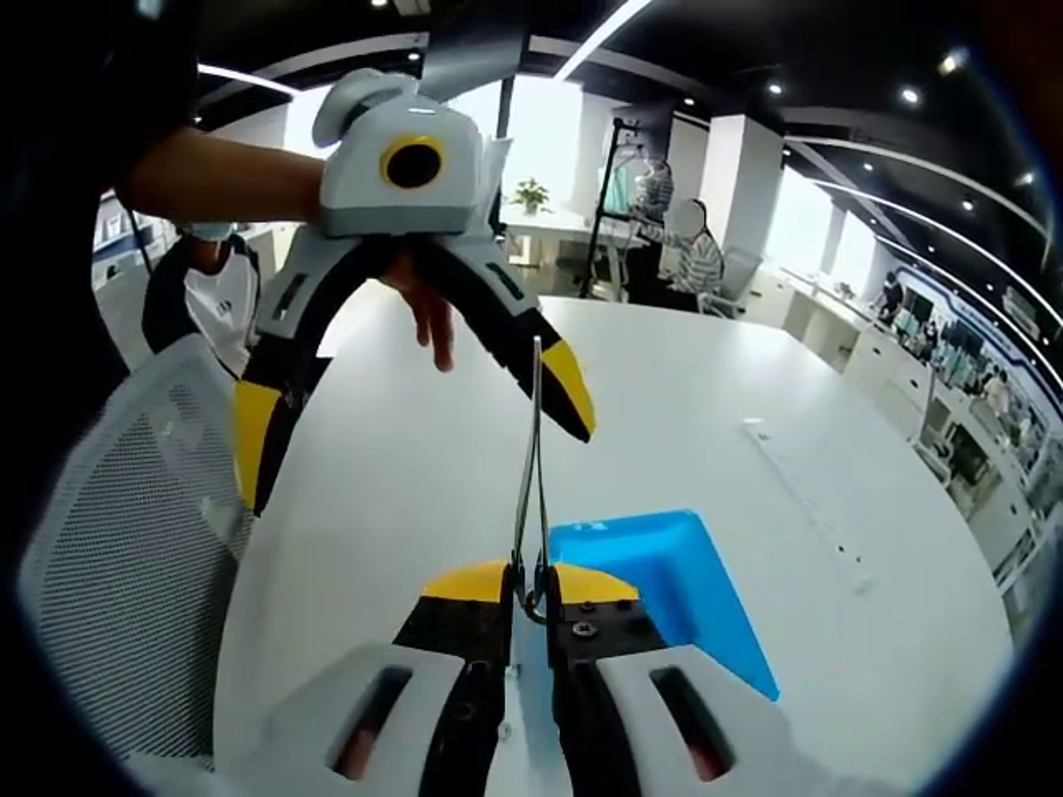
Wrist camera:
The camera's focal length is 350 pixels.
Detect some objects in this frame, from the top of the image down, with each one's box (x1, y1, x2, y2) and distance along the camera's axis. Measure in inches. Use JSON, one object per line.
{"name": "green potted plant", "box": [513, 178, 550, 216], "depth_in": 103.1}
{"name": "white desk", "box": [500, 204, 646, 301], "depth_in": 77.3}
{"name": "gray mesh office chair", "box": [698, 246, 762, 319], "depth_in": 73.0}
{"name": "white desk", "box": [739, 267, 874, 372], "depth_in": 85.1}
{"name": "blue plastic tray", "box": [550, 510, 779, 701], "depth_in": 9.6}

